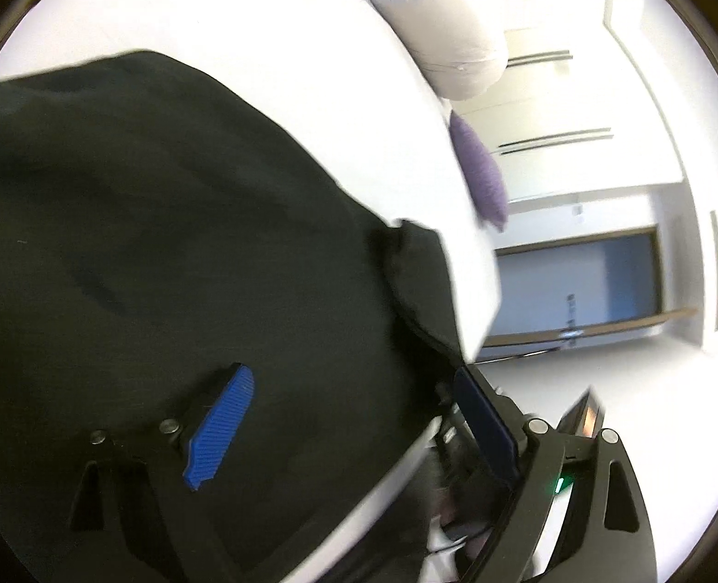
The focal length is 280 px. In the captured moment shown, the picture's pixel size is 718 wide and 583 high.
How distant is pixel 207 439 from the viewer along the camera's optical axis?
2.65 inches

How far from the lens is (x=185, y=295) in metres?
0.09

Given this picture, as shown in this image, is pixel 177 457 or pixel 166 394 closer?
pixel 177 457

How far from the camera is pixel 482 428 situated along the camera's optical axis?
0.267 ft

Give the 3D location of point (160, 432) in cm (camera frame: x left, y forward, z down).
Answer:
(6.0, 6.1, 4.2)

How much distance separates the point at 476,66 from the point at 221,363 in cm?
91.8

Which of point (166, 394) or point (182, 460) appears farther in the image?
point (166, 394)

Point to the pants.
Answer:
[177,224]

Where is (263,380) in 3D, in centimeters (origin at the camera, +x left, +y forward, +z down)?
(4.4, 11.9, 4.1)

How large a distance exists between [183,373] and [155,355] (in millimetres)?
13

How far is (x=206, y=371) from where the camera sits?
94 mm

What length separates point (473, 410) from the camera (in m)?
0.09

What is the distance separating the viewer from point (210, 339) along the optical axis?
0.10 m

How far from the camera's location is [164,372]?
0.262 ft

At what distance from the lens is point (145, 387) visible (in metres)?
0.07

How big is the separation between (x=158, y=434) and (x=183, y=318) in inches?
1.77
